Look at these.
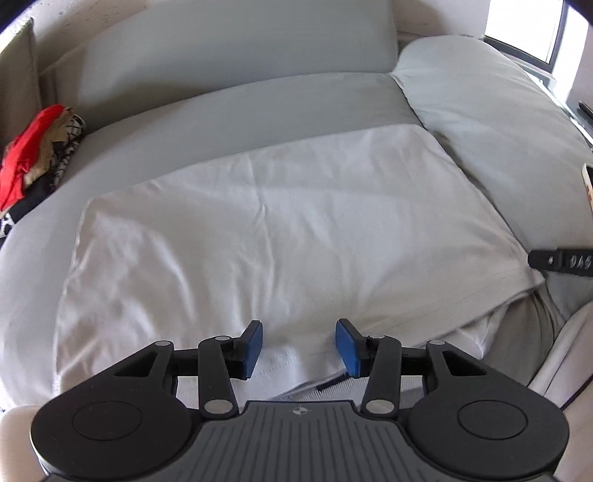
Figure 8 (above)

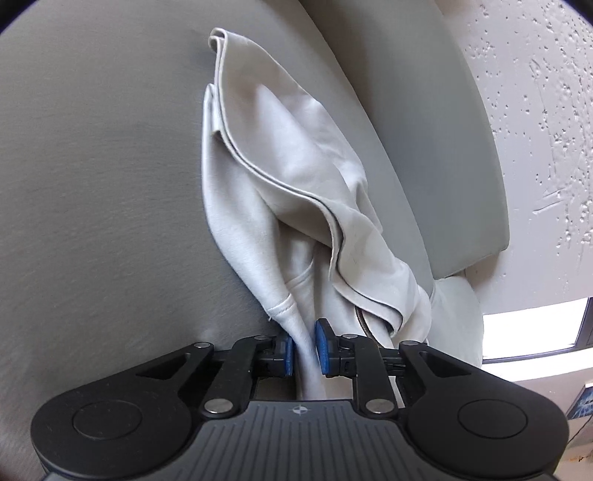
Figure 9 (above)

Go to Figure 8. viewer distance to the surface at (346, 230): 21.4 centimeters
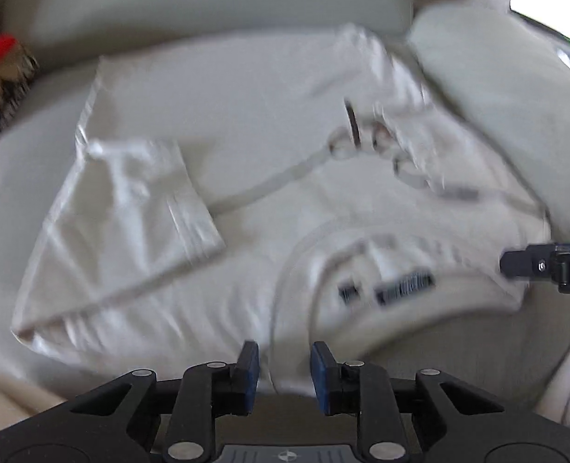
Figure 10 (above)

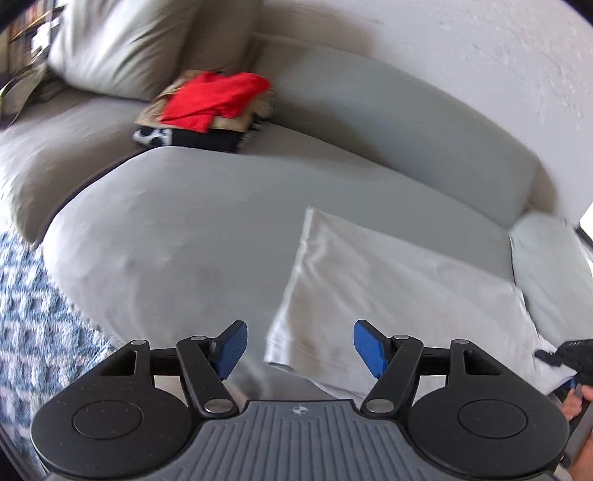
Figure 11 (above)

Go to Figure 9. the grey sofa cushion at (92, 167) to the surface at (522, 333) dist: 136.7 centimeters
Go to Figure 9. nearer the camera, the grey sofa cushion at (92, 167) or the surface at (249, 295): the grey sofa cushion at (92, 167)
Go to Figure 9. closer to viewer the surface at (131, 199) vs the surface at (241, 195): the surface at (131, 199)
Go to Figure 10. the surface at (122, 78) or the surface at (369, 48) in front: the surface at (122, 78)
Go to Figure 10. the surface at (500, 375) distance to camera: 18.3 centimeters
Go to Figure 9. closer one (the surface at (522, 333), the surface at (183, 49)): the surface at (183, 49)
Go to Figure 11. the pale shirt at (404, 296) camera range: 31.2 centimeters
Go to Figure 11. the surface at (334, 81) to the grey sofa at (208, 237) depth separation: 27.4 centimeters
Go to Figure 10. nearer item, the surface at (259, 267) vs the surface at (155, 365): the surface at (155, 365)
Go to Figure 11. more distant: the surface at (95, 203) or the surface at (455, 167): the surface at (455, 167)
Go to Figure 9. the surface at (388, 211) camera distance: 36.0 centimeters
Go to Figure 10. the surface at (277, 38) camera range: 56.0 centimeters
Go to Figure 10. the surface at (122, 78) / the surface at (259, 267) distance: 46.0 centimeters
